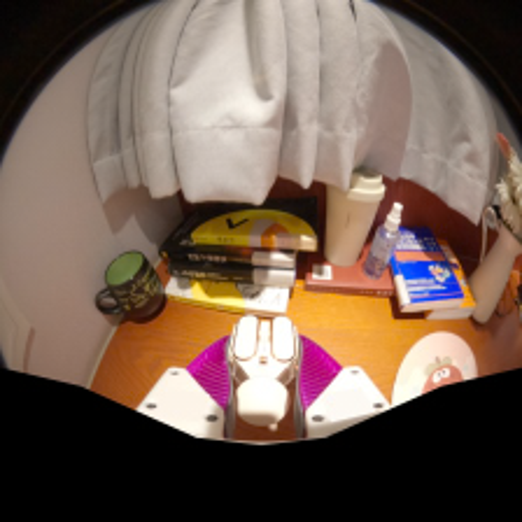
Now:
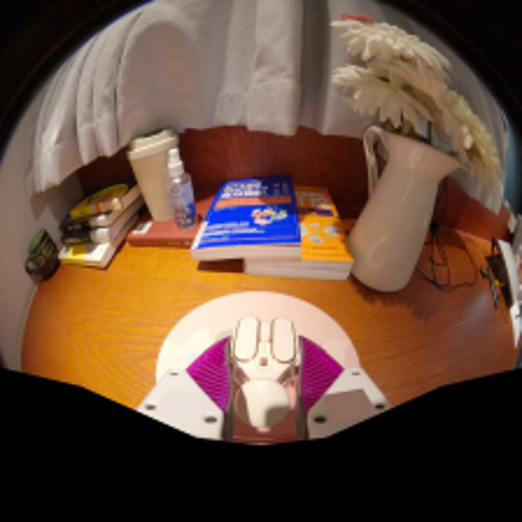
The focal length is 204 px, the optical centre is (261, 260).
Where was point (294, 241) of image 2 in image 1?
[462, 295]
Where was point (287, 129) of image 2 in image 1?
[477, 221]
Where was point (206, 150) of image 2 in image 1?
hidden
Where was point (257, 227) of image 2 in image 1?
[440, 283]
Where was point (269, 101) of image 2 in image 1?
[473, 197]
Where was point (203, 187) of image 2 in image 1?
hidden
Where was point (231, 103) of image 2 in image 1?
[410, 159]
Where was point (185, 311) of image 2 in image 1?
[399, 357]
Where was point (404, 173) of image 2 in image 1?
[507, 254]
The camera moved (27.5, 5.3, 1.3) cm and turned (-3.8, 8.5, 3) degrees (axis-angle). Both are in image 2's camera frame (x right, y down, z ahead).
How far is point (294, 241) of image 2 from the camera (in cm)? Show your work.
In image 1: (462, 295)
Lens distortion: too large to triangulate
Estimated depth ≈ 24.9 cm
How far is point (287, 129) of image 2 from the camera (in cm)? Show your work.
In image 1: (477, 221)
Lens distortion: too large to triangulate
Estimated depth ≈ 18.8 cm
